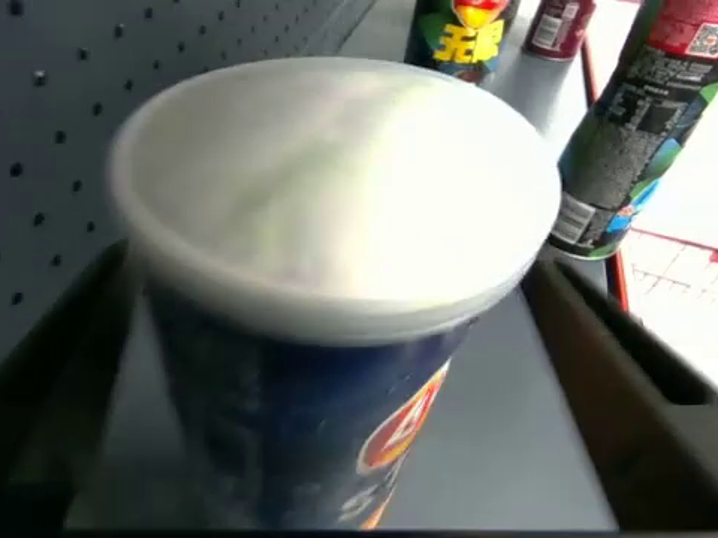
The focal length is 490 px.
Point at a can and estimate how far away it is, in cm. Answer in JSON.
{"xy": [693, 36], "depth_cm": 25.6}
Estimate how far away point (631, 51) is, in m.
0.274
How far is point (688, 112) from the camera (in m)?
0.279
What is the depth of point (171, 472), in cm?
25.2
